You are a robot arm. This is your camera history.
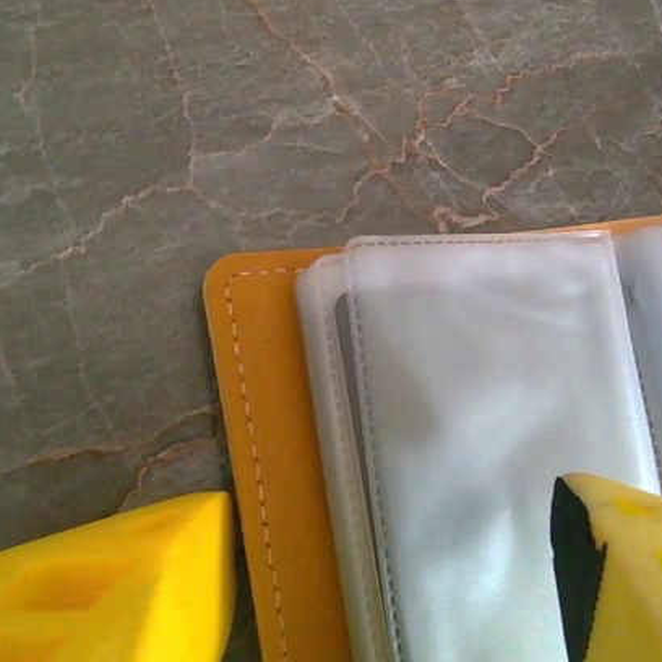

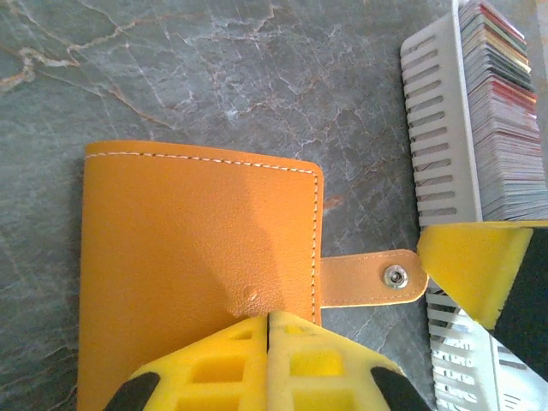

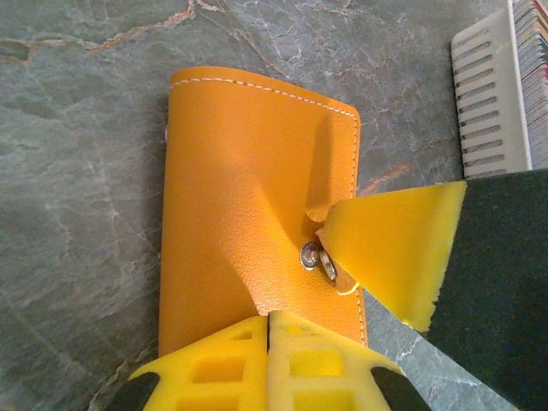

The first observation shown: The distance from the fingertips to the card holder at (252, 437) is 25 millimetres.
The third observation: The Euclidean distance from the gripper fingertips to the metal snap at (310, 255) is 24 millimetres.
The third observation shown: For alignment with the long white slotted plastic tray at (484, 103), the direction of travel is right.
